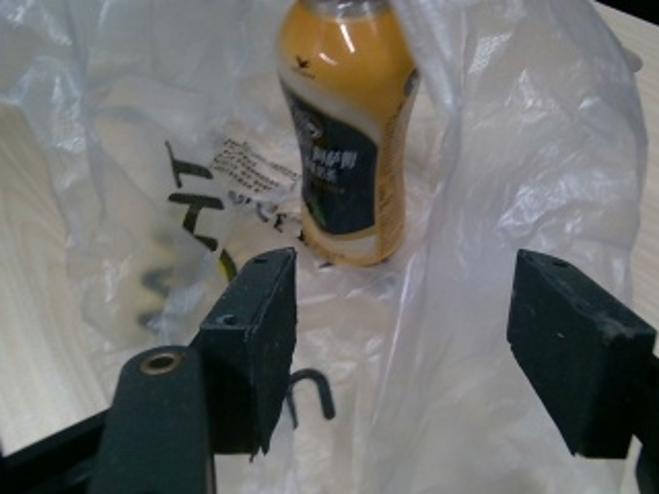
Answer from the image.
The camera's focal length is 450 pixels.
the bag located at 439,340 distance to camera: 22 cm
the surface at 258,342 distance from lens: 7 cm
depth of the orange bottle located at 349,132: 18 cm
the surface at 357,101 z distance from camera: 17 cm
